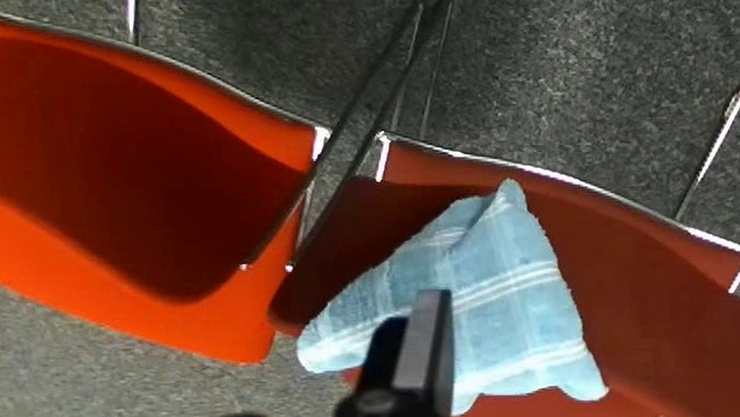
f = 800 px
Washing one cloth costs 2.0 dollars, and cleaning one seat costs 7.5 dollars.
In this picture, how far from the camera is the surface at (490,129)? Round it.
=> 135 cm
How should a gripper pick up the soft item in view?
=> Pinch a raised fold of the fabric gently and lift it straight up.
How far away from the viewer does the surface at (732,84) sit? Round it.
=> 117 cm
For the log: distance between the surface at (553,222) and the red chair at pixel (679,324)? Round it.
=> 15 cm
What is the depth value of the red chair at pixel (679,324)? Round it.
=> 68 cm
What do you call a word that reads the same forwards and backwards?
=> A word that reads the same both ways is called a palindrome.
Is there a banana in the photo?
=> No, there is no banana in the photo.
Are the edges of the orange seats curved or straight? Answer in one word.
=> Curved
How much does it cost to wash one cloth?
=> Washing one cloth costs 2.0 dollars.
